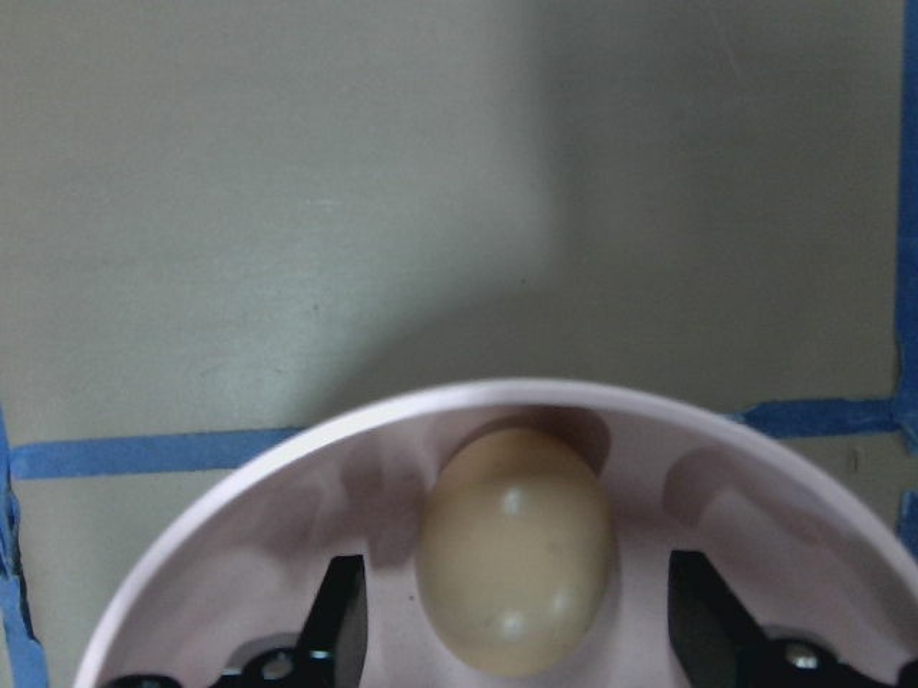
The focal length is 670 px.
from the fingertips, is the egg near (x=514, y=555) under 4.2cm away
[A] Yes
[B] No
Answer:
[A] Yes
